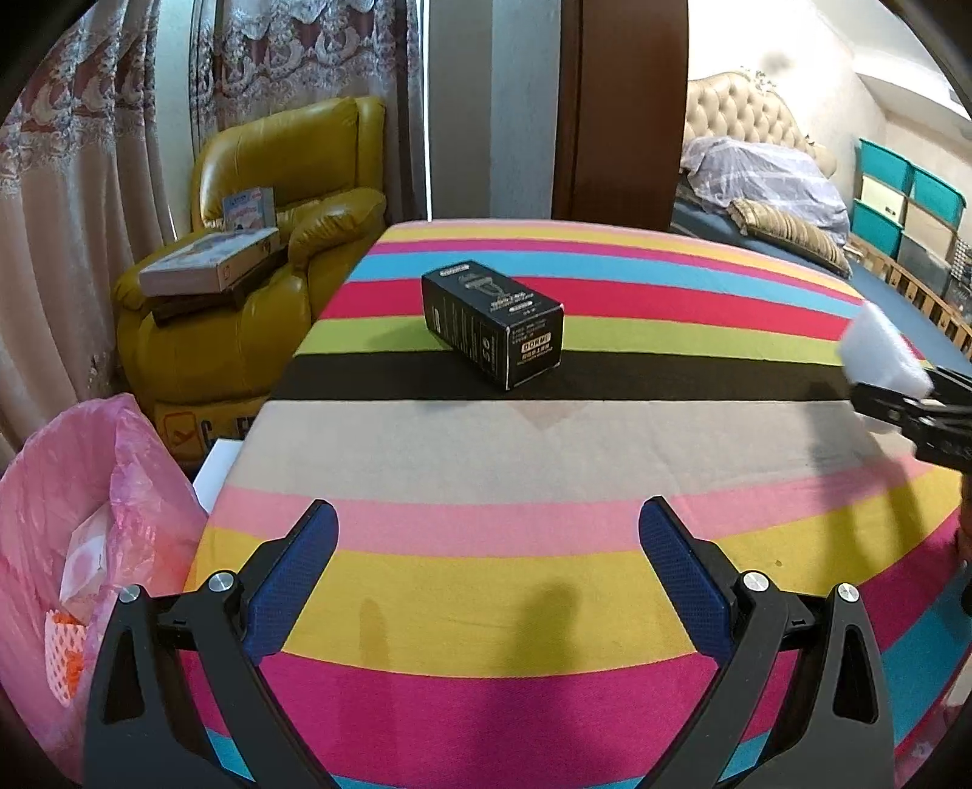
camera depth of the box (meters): 0.18
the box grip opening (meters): 0.05
